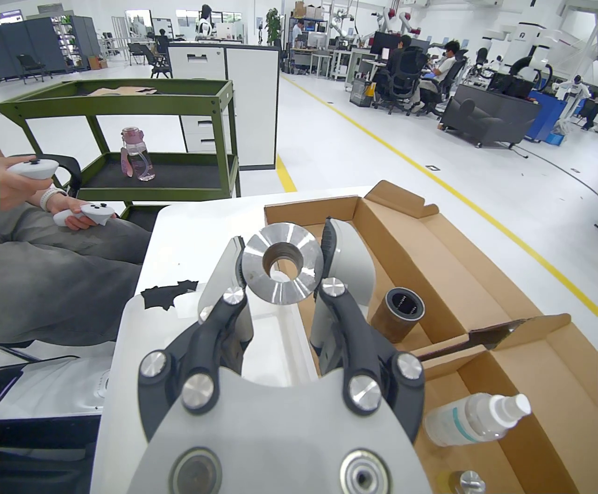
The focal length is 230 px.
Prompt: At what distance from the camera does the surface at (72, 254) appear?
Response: around 485mm

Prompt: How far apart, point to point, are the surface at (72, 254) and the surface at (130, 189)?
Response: around 425mm

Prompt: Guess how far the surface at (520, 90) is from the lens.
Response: around 2520mm

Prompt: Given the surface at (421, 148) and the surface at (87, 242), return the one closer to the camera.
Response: the surface at (87, 242)

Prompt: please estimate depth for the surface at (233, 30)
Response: around 5072mm

